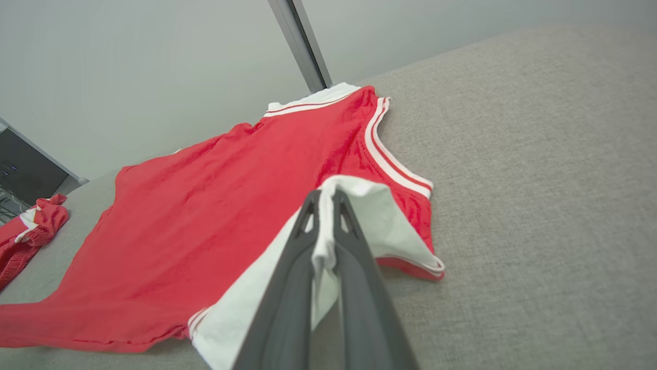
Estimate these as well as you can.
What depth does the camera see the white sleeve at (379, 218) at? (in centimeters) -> about 11.3 centimeters
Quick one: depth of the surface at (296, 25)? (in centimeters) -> about 59.7 centimeters
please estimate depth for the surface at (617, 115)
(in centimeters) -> about 19.1 centimeters
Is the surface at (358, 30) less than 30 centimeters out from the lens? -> no
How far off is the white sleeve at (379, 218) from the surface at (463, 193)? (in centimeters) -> about 11.1 centimeters
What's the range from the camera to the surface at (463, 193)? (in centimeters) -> about 19.3 centimeters
